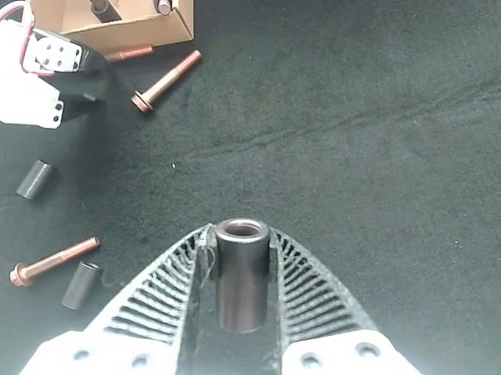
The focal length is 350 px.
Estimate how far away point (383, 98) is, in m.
0.281
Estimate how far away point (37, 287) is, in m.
0.293
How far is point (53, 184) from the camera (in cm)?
31.9
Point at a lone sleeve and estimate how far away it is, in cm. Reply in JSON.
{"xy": [35, 179], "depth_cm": 31.0}
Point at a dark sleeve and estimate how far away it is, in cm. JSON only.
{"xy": [240, 281], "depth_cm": 12.4}
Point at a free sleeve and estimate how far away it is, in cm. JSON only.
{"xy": [81, 284], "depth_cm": 27.0}
